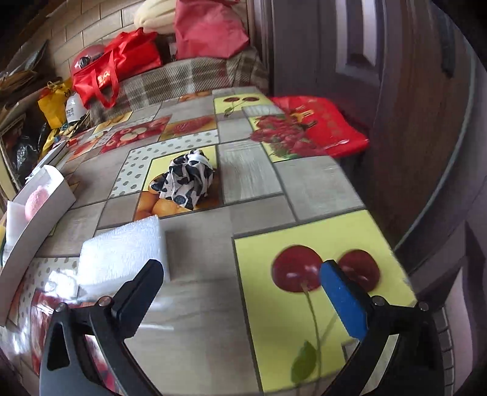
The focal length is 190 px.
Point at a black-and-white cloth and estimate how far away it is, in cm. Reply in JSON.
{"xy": [188, 179], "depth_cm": 15.8}
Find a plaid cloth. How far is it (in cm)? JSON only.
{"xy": [188, 76], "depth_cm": 52.2}
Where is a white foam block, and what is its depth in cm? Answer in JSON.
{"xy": [112, 257], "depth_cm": 12.3}
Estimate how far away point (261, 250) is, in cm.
14.1
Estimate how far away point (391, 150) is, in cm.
31.5
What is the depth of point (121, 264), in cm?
11.9
